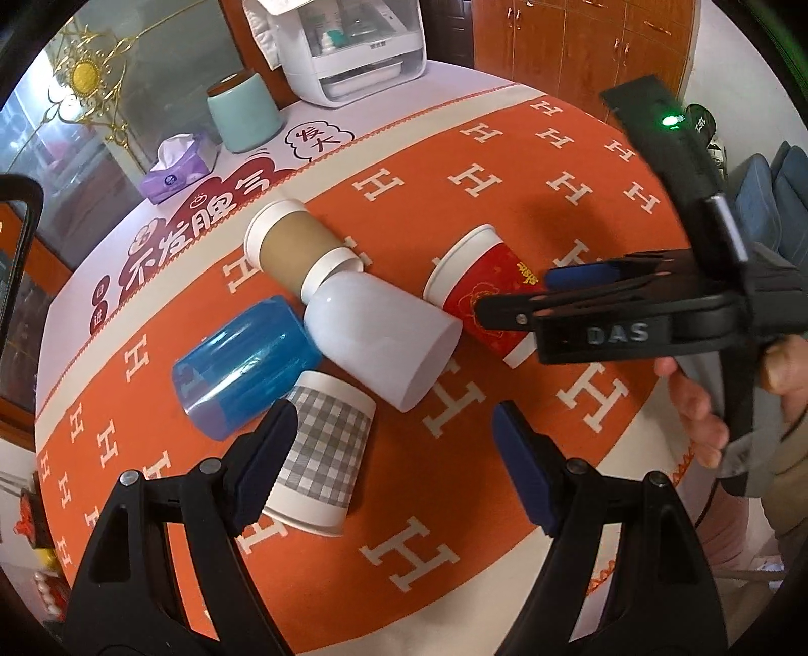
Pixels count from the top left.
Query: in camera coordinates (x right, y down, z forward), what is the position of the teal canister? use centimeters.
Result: (-24.4, -32.7, 39.1)
